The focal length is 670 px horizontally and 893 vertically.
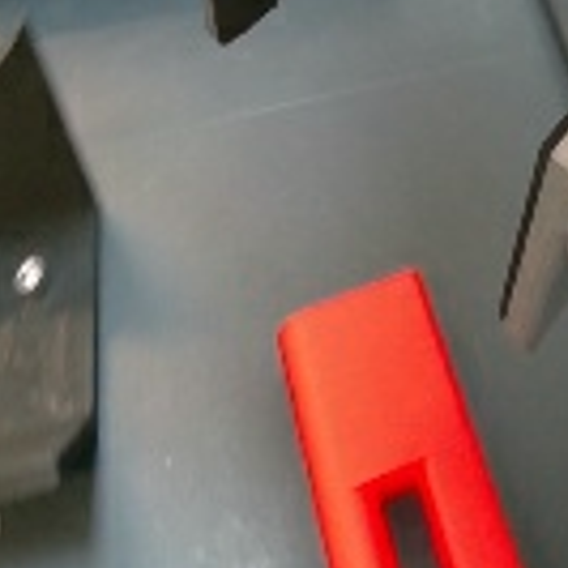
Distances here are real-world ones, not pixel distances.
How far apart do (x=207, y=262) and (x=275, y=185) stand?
3.8cm

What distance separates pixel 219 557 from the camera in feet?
0.71

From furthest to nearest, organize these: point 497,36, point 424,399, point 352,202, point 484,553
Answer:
point 497,36 > point 352,202 > point 424,399 > point 484,553

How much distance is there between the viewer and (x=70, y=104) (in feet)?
1.02

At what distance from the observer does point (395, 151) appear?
0.28 m

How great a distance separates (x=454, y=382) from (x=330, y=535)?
54 mm

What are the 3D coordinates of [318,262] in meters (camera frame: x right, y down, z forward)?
(0.014, -0.006, 0.259)

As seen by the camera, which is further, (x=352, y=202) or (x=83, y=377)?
(x=352, y=202)

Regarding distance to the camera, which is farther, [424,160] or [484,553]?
[424,160]

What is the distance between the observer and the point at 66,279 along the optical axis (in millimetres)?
260

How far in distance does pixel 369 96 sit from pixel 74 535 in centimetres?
17.7

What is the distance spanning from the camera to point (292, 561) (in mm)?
213

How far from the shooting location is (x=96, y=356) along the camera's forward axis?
250 millimetres

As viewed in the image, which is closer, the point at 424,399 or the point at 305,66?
the point at 424,399

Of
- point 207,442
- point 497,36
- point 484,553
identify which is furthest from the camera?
point 497,36

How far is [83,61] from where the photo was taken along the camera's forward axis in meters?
0.32

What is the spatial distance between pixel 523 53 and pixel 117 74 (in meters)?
0.19

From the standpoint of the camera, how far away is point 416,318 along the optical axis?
222 mm

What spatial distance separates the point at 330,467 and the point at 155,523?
2.44 inches

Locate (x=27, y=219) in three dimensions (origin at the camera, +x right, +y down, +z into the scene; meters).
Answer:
(-0.101, -0.019, 0.273)

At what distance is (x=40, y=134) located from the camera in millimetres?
247

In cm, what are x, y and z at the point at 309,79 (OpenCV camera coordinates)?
(1.2, -7.0, 30.1)
